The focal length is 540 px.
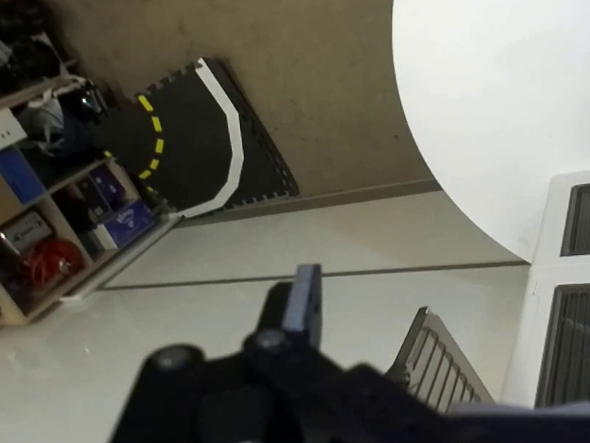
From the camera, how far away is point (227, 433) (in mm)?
114

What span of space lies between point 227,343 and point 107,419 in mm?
353

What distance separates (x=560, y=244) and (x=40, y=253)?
2.188 m

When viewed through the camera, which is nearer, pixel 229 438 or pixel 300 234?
pixel 229 438

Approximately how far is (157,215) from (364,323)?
1747mm

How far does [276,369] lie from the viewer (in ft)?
0.350

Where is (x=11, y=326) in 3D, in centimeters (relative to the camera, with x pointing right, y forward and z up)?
(-113.3, 235.6, -42.7)

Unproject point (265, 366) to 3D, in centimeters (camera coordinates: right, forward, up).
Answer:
(-0.6, 10.8, -2.9)

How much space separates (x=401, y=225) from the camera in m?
1.517

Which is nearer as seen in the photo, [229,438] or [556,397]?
[229,438]

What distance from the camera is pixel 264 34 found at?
1940mm

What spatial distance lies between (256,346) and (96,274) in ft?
8.111

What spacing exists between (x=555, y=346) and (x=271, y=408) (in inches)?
22.29

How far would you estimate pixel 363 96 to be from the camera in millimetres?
1840

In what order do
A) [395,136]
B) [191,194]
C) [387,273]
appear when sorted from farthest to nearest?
[191,194]
[395,136]
[387,273]

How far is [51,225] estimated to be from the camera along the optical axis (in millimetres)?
2453

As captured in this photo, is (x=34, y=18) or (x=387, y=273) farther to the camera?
(x=34, y=18)

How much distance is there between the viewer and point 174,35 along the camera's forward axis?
2.167 m

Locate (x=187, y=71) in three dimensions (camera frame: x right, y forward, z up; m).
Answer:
(-0.406, 2.162, 0.577)

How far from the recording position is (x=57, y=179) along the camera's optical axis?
2.457m

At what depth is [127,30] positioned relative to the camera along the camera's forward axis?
2.286 meters

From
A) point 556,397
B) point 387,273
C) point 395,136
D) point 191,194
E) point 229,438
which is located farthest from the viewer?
point 191,194

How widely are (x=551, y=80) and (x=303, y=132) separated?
1291mm
